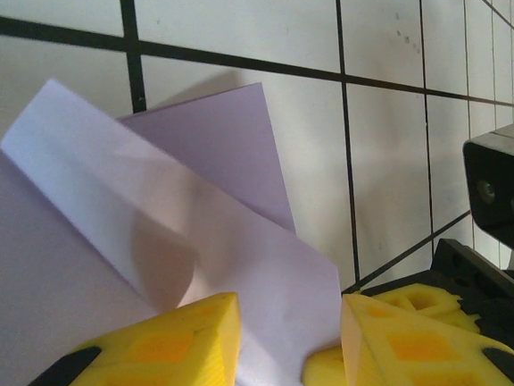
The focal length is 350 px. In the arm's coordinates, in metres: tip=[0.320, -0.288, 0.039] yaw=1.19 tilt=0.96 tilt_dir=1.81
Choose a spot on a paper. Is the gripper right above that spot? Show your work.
Paper: pixel (185, 243)
Going straight down, the gripper lands at: (221, 292)
Offset right in the image ≈ -0.013 m
Offset up in the image ≈ 0.016 m
Image right, in the arm's axes = (cos(yaw), sin(yaw)) = (cos(1.19), sin(1.19)) = (0.372, 0.928)
Image up, in the arm's axes = (-sin(yaw), cos(yaw)) = (-0.928, 0.372)
Move = offset right * image right + offset up * image up = -0.013 * (0.372, 0.928) + 0.016 * (-0.928, 0.372) = (-0.020, -0.006) m
New position = tip + move = (0.320, -0.288) + (-0.020, -0.006) = (0.300, -0.294) m
Distance to move = sqrt((-0.020)^2 + (-0.006)^2) = 0.021 m
Lined up (within 0.02 m)? 0.021 >= 0.02, so no
